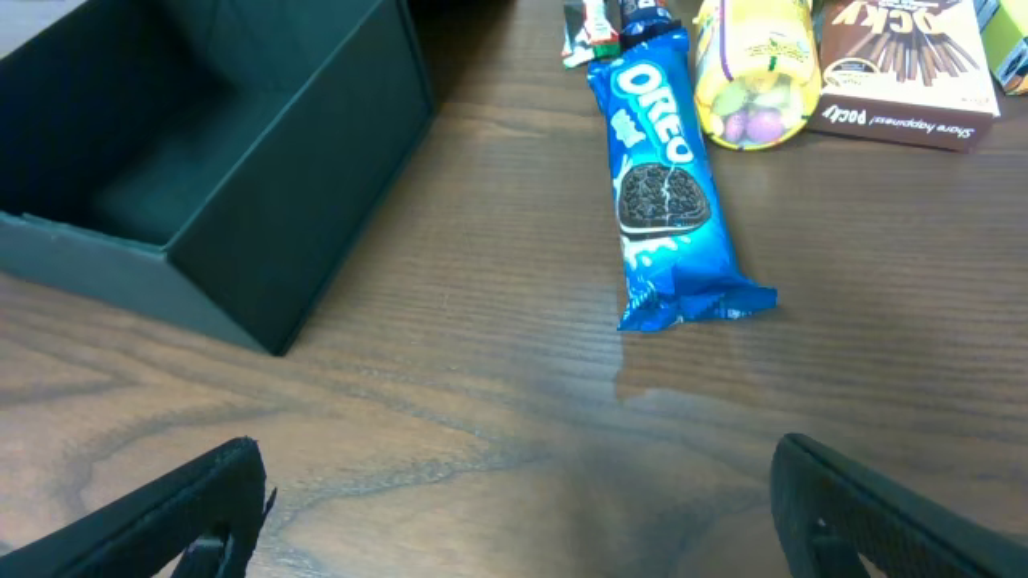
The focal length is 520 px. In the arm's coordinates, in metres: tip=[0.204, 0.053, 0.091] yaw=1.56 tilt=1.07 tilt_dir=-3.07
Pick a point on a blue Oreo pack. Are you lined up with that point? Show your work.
Blue Oreo pack: at (691, 286)
Spot straight below the gripper: (552, 565)
Offset right in the image ≈ 0.058 m
Offset up in the image ≈ 0.089 m
Image right, in the arm's axes = (cos(yaw), sin(yaw)) = (cos(1.56), sin(1.56)) = (0.011, 1.000)
Image up, in the arm's axes = (-sin(yaw), cos(yaw)) = (-1.000, 0.011)
Move = offset right * image right + offset up * image up = 0.058 * (0.011, 1.000) + 0.089 * (-1.000, 0.011) = (-0.088, 0.059) m
New position = tip + move = (0.204, 0.053) + (-0.088, 0.059) = (0.116, 0.112) m
Length of the move = sqrt((-0.088)^2 + 0.059^2) = 0.106 m
Lined up (within 0.02 m)? 0.106 >= 0.02, so no
